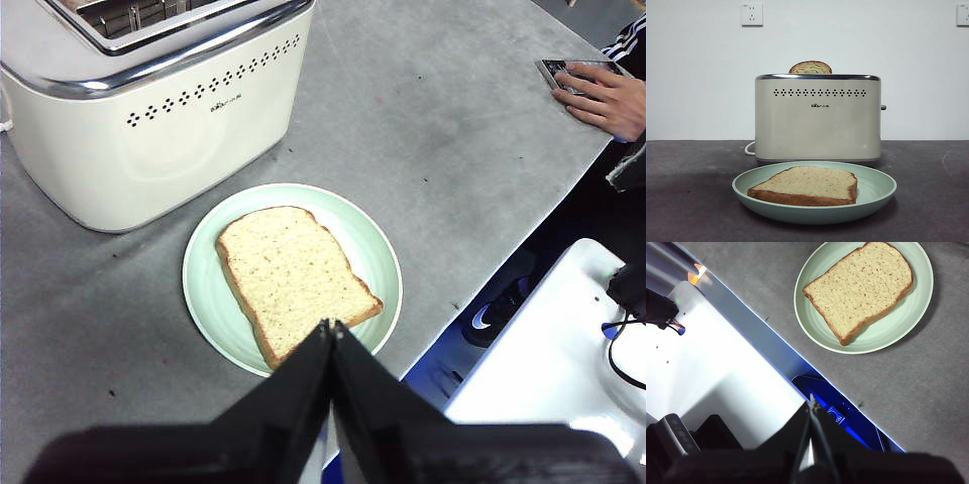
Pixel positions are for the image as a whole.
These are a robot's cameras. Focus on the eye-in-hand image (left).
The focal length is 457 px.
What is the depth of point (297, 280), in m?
0.422
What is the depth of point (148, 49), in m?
0.295
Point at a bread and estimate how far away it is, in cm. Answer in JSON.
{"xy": [291, 277], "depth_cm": 42.2}
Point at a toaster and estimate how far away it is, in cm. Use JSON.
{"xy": [150, 120], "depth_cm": 31.9}
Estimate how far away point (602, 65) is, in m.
0.773
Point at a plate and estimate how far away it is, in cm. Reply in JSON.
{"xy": [379, 266], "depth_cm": 45.4}
